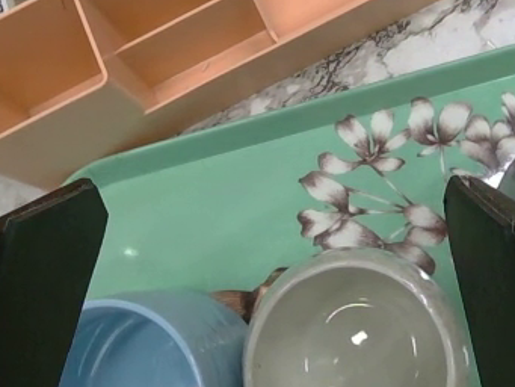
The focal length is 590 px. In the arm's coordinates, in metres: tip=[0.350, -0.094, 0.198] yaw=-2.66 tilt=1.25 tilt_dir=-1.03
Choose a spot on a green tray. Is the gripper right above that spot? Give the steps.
Green tray: at (210, 204)
Going straight down, the gripper lands at: (324, 251)
Error right in the picture ≈ -0.075 m
Error up in the picture ≈ 0.040 m
Picture right, in the arm's axes = (cos(yaw), sin(yaw)) = (cos(-2.66), sin(-2.66)) = (-0.886, -0.463)
Picture up, in the arm's axes = (-sin(yaw), cos(yaw)) = (0.463, -0.886)
Move = error right × picture right + error up × picture up = -0.075 × (-0.886, -0.463) + 0.040 × (0.463, -0.886) = (0.085, -0.001) m
Goal = tip + move = (0.350, -0.094) + (0.085, -0.001) = (0.435, -0.095) m
Length of the move = √(0.085² + (-0.001)²) = 0.085 m
Lined up (within 0.02 m)? 0.085 ≥ 0.02, so no
